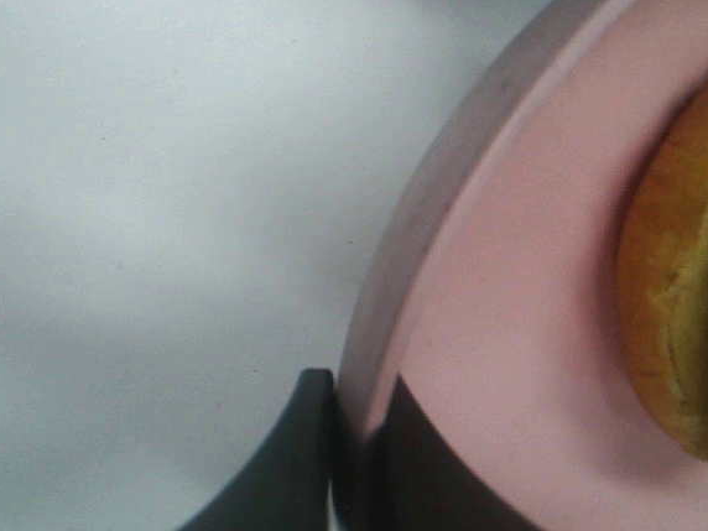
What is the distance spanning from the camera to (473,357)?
11.5cm

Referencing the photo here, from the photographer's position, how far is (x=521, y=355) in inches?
4.75

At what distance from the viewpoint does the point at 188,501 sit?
0.804 ft

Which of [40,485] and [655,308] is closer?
[655,308]

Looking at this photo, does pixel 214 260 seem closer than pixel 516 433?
No

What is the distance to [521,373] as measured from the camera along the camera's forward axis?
4.80 inches

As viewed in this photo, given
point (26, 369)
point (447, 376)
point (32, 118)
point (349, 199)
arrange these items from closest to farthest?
point (447, 376), point (32, 118), point (26, 369), point (349, 199)

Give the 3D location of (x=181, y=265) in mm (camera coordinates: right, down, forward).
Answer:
(-60, 0, 213)

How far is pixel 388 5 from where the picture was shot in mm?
221

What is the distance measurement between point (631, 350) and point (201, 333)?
0.487 feet

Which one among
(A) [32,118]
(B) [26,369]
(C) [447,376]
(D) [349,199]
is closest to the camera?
(C) [447,376]

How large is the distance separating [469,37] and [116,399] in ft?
0.62

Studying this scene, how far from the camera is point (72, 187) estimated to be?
0.622 ft

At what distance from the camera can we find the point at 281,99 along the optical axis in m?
0.21

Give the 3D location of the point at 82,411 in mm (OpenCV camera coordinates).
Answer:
(-93, 50, 213)

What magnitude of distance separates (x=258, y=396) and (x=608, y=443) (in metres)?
0.14

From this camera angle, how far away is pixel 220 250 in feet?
0.72

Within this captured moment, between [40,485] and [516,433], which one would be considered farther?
[40,485]

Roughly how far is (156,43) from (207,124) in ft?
0.09

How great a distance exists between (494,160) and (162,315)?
0.17 metres

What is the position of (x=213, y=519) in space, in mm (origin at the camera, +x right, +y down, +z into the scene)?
(-16, 28, 69)

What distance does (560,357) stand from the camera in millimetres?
126

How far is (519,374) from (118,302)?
0.462 feet
